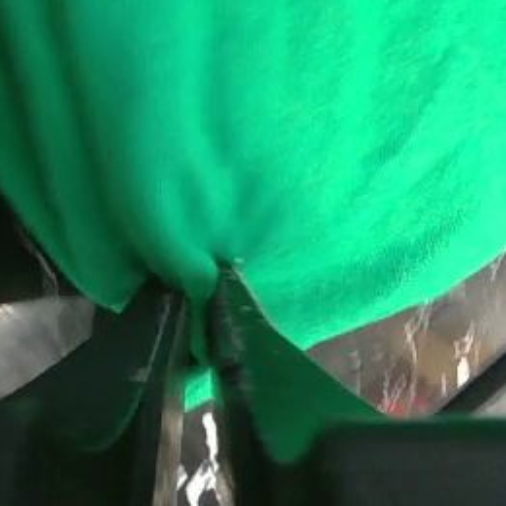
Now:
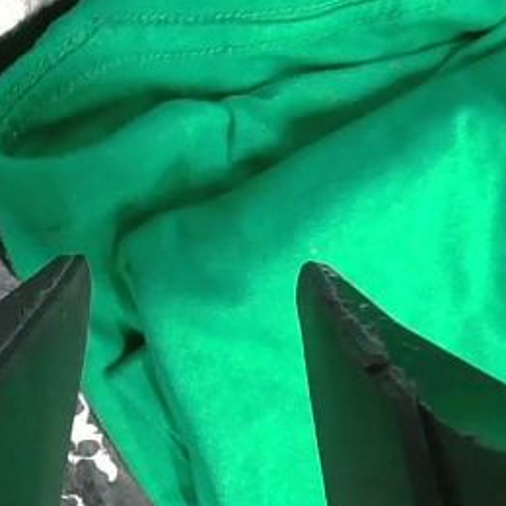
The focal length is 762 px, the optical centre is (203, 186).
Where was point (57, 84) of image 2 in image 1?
out of view
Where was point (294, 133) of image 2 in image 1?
out of view
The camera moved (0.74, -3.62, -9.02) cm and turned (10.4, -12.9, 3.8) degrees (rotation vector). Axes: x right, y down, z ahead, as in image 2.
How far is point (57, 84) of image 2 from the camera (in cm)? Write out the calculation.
In image 1: out of view, so can't triangulate
Depth ~ 15.9 cm
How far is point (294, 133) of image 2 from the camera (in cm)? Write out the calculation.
In image 1: out of view, so can't triangulate
Depth ~ 18.8 cm
